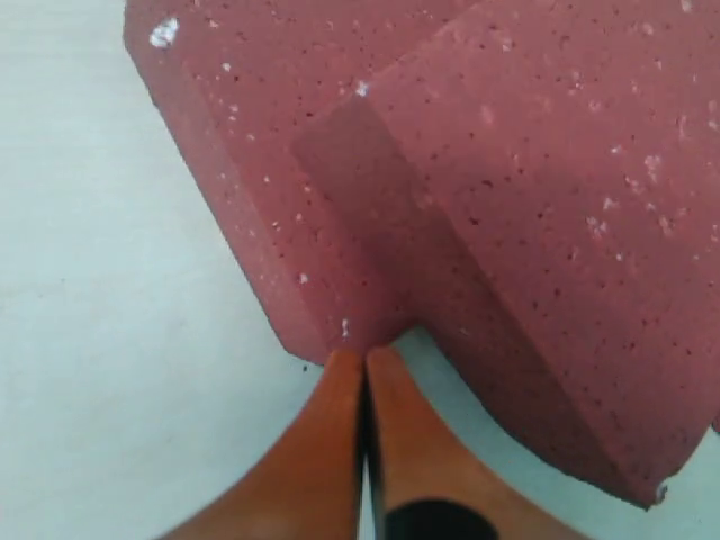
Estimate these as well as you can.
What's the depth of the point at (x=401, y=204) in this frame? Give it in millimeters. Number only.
125
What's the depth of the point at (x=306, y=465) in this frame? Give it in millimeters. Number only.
74
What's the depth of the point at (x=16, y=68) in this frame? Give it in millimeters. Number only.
178
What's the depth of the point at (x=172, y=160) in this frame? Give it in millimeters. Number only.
195
